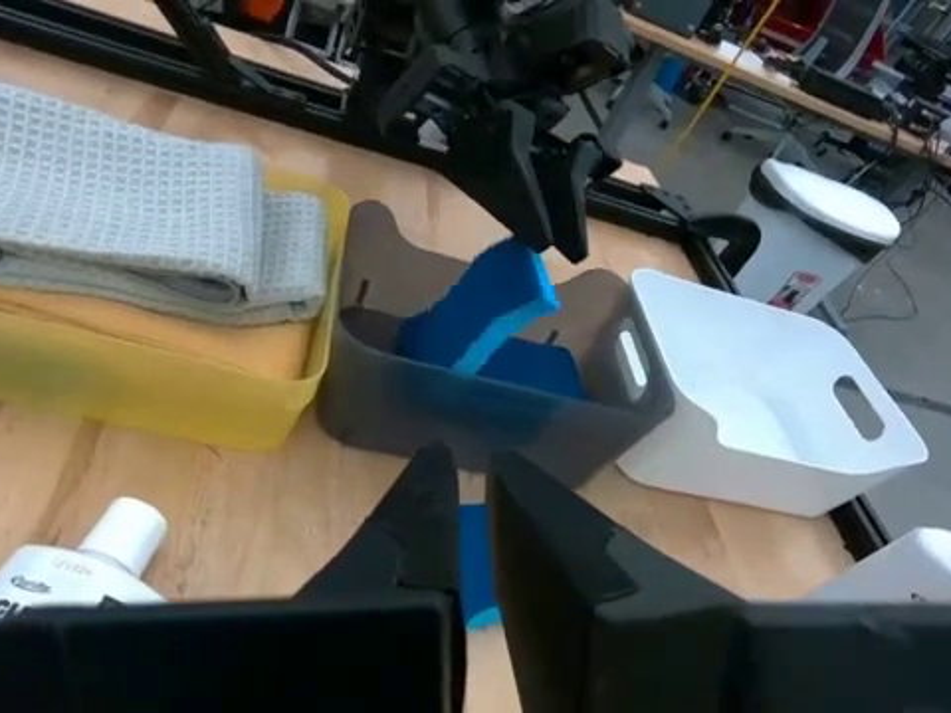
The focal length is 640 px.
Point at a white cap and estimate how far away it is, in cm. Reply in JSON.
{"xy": [123, 537], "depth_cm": 25.7}
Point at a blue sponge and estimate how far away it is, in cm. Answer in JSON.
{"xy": [502, 298], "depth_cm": 34.2}
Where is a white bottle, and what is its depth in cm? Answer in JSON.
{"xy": [48, 575], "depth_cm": 23.4}
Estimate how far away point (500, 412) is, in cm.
33.6
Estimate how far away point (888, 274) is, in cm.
338.8
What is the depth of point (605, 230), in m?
0.667
